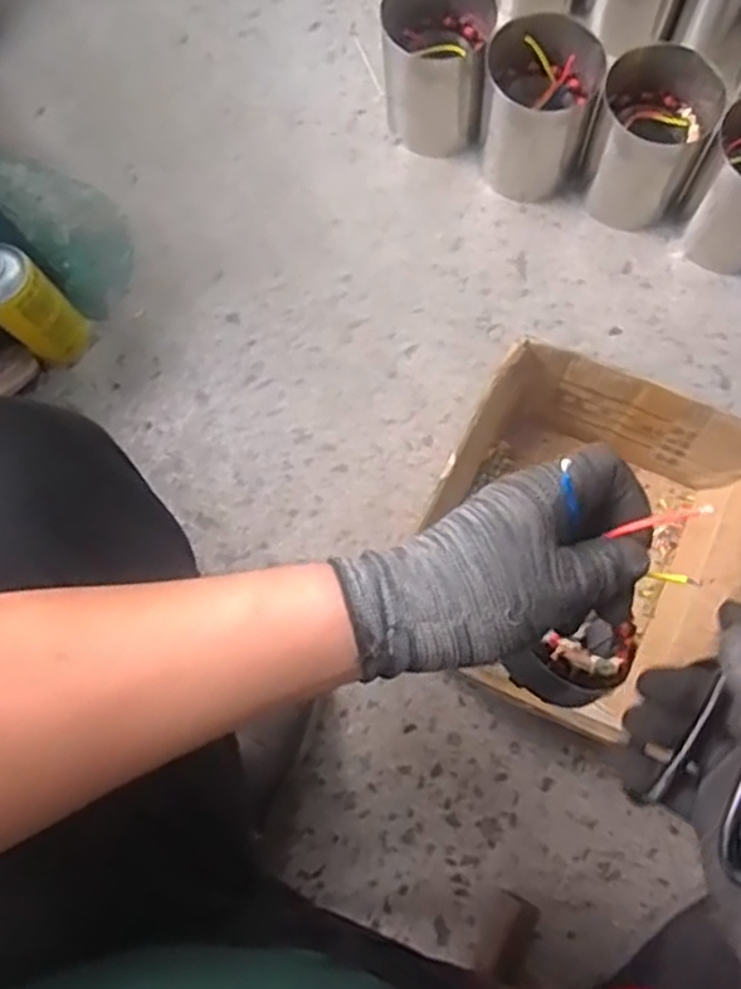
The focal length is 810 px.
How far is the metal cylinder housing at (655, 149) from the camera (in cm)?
89.3
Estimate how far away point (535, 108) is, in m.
0.843
